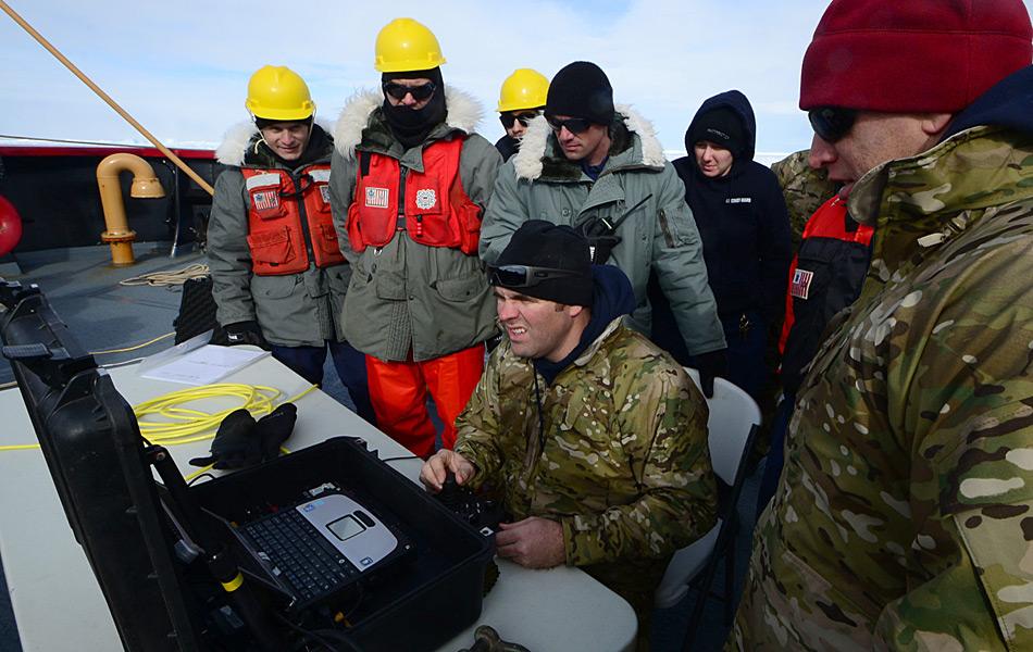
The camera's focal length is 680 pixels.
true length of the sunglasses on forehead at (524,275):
0.16 meters
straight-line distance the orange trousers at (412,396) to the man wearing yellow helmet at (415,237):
0.46 meters
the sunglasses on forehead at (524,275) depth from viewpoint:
1.21 meters
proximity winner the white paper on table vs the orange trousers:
the white paper on table
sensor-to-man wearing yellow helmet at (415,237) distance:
1.77 meters
